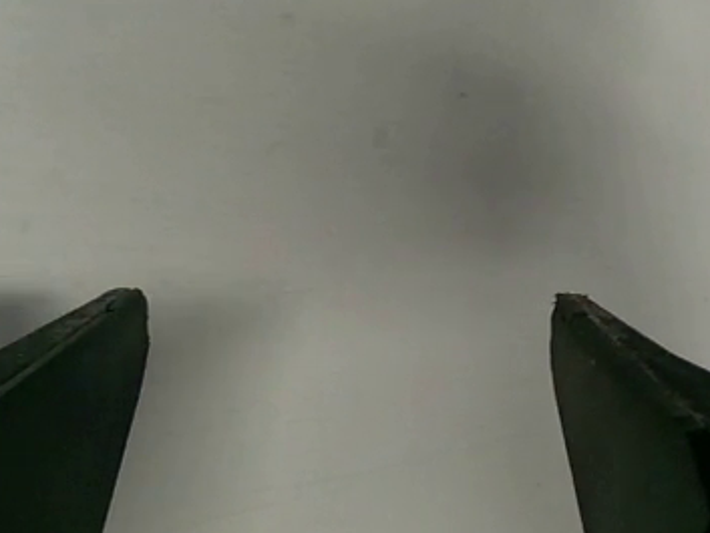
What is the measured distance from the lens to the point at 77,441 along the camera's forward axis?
0.400 feet

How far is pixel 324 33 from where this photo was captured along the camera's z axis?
21.0cm

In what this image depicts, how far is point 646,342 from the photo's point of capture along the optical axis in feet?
0.376

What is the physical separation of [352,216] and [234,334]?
0.050m

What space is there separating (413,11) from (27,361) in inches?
6.44

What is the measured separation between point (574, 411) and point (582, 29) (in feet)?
0.676

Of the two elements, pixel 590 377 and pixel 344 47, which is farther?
pixel 344 47

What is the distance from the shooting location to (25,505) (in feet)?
0.343

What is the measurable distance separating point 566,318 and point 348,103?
4.23 inches

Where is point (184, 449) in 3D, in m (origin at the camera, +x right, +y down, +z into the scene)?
(-0.045, 0.048, 0.212)

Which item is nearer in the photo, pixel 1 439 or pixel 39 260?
pixel 1 439

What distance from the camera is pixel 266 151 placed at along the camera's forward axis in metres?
0.207

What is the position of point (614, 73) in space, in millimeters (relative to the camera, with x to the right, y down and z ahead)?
(108, -80, 320)

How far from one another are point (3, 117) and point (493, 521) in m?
0.261

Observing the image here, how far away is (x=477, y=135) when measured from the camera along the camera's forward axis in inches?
10.49

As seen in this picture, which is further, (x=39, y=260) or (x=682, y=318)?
(x=682, y=318)

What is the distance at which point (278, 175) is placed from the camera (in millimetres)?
211

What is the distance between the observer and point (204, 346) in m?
0.208

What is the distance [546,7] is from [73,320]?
0.213 metres

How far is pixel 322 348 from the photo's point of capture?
9.41 inches

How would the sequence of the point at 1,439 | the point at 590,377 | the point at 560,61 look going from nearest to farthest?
the point at 1,439 → the point at 590,377 → the point at 560,61

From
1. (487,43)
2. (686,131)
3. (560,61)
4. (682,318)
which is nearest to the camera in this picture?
(487,43)

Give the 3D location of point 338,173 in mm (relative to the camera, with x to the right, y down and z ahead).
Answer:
(-4, -27, 226)
